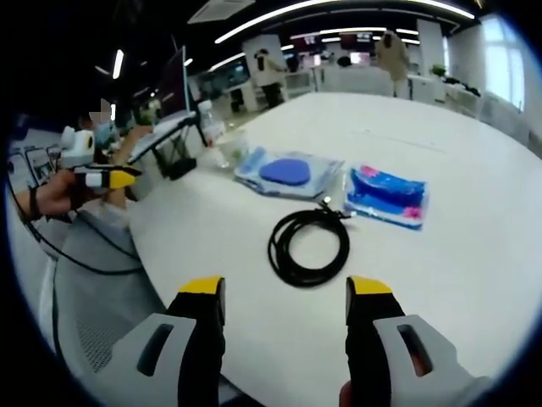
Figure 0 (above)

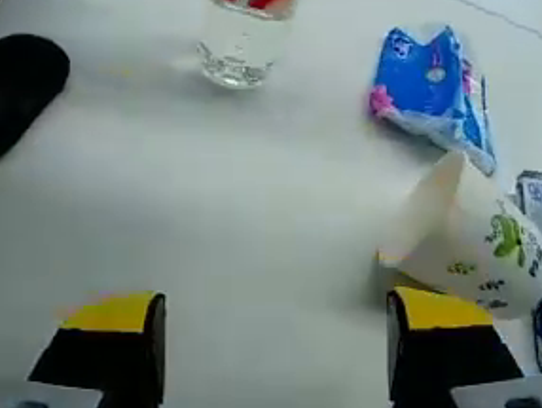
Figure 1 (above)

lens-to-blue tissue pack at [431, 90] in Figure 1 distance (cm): 28.7
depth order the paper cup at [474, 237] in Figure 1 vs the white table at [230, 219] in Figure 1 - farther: white table
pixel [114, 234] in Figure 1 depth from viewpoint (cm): 18.0
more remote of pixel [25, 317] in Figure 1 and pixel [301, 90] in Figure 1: pixel [301, 90] in Figure 1
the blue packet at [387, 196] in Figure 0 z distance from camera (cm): 23.5
